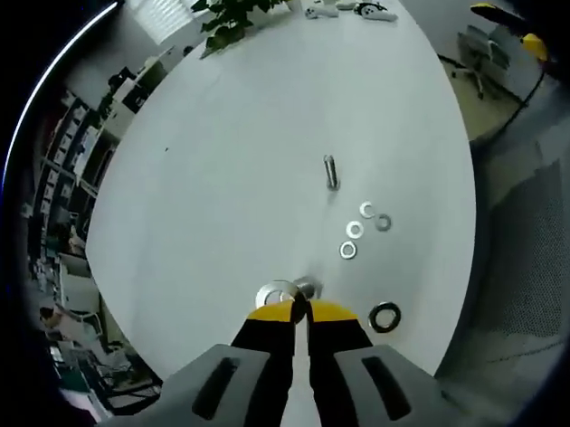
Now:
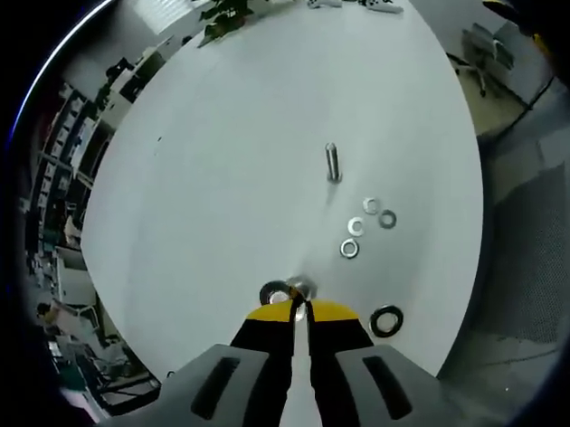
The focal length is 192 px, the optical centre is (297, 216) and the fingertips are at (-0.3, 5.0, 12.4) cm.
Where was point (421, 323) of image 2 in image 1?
[419, 321]
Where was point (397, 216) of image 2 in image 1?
[393, 220]
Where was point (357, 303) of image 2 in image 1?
[356, 302]
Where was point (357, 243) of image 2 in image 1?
[355, 245]
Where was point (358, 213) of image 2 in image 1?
[356, 218]
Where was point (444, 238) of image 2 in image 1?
[439, 239]
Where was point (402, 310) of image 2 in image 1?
[400, 306]
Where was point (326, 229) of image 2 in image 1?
[325, 233]
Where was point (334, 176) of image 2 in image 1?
[333, 184]
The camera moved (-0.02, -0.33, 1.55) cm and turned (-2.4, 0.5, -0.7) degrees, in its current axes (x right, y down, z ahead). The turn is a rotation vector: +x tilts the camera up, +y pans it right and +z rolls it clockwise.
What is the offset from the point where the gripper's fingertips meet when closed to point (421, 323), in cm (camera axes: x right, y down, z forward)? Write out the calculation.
Match in image 1: (419, 321)
Lens distortion: too large to triangulate
Estimated depth ≈ 15.0 cm
Right of the camera ≈ 13.3 cm
Down from the camera ≈ 11.6 cm
From the fingertips = (right, down, depth) − fingertips = (13.3, 11.6, 15.0) − (-0.3, 5.0, 12.4) = (13.6, 6.6, 2.6) cm
Between the fingers? no
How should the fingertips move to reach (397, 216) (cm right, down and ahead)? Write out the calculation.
Match in image 1: (393, 220)
Lens distortion: small
Corrected for the turn = (393, 220) rotated by (2.4, -0.5, 0.7) degrees = (391, 213)
Disparity in x = 391 − 397 = -6 px, too small to triangulate
Estimated depth ≈ 18.4 cm
Right of the camera ≈ 10.6 cm
Down from the camera ≈ 0.1 cm
From the fingertips = (right, down, depth) − fingertips = (10.6, 0.1, 18.4) − (-0.3, 5.0, 12.4) = (10.9, -4.9, 6.0) cm
Between the fingers? no
